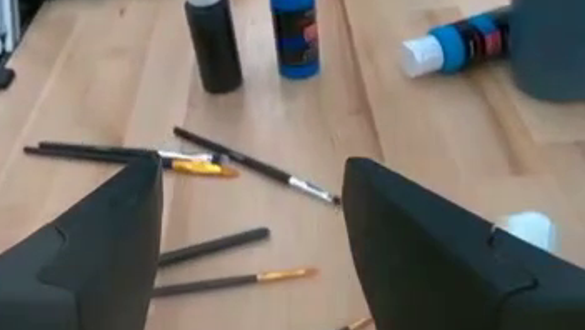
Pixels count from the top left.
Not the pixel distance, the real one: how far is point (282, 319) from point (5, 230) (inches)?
7.7 inches.
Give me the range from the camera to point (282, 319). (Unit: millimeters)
288 millimeters.
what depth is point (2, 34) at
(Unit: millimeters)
514 millimeters.
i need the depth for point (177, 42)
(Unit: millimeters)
489 millimeters.
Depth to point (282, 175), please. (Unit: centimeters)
35.3 centimeters.
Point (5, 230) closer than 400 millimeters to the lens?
Yes.
